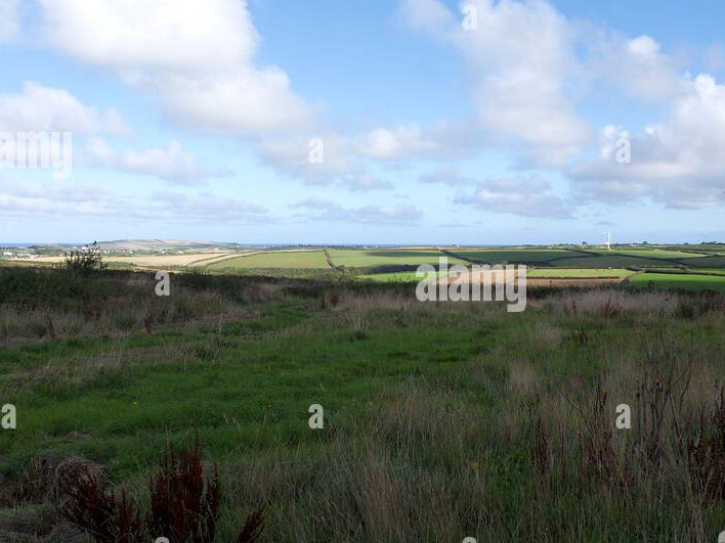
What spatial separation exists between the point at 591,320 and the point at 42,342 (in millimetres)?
15198

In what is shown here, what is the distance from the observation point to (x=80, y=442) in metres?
7.48

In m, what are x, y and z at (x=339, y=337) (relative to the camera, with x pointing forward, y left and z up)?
(16.58, 0.52, -1.87)

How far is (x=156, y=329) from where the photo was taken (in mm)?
19940

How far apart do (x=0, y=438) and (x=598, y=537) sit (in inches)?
287

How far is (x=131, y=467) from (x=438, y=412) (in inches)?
126

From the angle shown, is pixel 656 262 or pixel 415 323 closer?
pixel 415 323

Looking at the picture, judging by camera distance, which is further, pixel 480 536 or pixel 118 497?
pixel 118 497

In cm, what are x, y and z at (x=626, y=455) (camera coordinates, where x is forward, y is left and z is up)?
(430, -207, -145)

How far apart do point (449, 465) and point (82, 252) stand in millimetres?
32630

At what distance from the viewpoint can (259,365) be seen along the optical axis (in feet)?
40.8

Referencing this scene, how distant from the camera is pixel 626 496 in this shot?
3.70m

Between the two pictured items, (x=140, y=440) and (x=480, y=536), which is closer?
(x=480, y=536)

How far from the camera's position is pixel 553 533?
137 inches

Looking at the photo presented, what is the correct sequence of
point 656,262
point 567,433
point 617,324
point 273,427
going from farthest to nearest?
point 656,262 > point 617,324 > point 273,427 > point 567,433

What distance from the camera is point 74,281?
89.5 feet

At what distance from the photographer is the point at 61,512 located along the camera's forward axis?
4.57 meters

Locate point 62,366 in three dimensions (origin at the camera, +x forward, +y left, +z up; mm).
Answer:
(12202, 5410, -1852)

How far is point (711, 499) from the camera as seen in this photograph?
3.57 metres

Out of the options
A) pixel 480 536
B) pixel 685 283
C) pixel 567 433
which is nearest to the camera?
pixel 480 536

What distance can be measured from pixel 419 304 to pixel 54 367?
17320 mm

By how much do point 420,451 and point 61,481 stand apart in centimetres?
314

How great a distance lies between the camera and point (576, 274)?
157 ft
